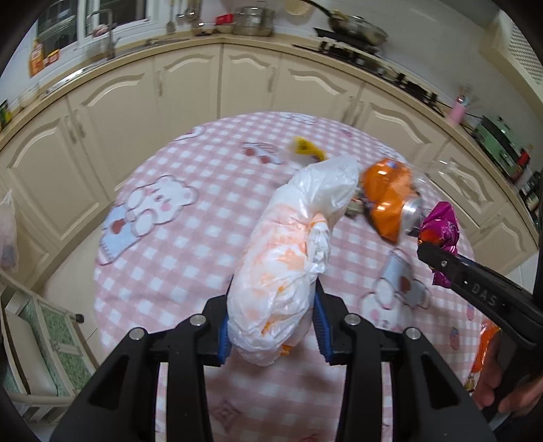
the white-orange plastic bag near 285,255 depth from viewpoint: 93 mm
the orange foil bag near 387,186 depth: 224 mm
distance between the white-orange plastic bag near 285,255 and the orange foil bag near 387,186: 197 mm
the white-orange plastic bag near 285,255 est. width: 40 mm
